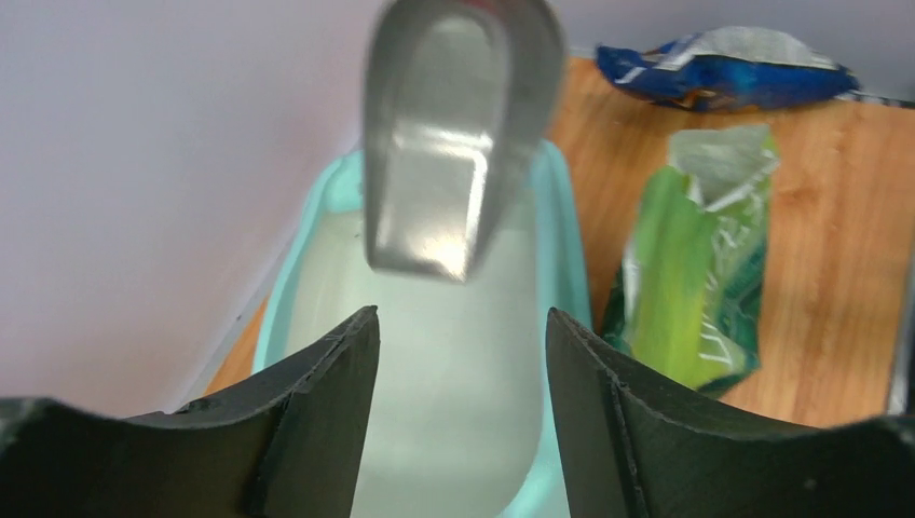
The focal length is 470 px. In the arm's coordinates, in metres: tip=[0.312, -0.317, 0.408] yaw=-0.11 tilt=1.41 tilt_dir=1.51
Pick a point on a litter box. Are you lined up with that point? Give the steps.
Litter box: pixel (462, 450)
Where the gripper would land if lowered vertically: (564, 460)
Offset right in the picture ≈ -0.108 m
Offset up in the picture ≈ 0.013 m
Picture right, in the arm's axes = (cos(yaw), sin(yaw)) = (cos(-0.11), sin(-0.11)) = (0.994, -0.110)
Picture up, in the arm's axes = (-sin(yaw), cos(yaw)) = (0.110, 0.994)
Move = offset right × picture right + offset up × picture up = -0.108 × (0.994, -0.110) + 0.013 × (0.110, 0.994) = (-0.106, 0.025) m
New position = tip + move = (0.312, -0.317) + (-0.106, 0.025) = (0.206, -0.292) m
Length of the move = √((-0.106)² + 0.025²) = 0.109 m
Lined up (within 0.02 m)? 0.109 ≥ 0.02, so no
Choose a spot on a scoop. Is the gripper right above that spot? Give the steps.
Scoop: pixel (465, 70)
Where the gripper would land if lowered vertically: (564, 460)
Offset right in the picture ≈ 0.004 m
Offset up in the picture ≈ 0.103 m
Picture right, in the arm's axes = (cos(yaw), sin(yaw)) = (cos(-0.11), sin(-0.11)) = (0.994, -0.110)
Picture up, in the arm's axes = (-sin(yaw), cos(yaw)) = (0.110, 0.994)
Move = offset right × picture right + offset up × picture up = 0.004 × (0.994, -0.110) + 0.103 × (0.110, 0.994) = (0.015, 0.102) m
New position = tip + move = (0.312, -0.317) + (0.015, 0.102) = (0.327, -0.215) m
Length of the move = √(0.015² + 0.102²) = 0.103 m
Lined up (within 0.02 m)? 0.103 ≥ 0.02, so no
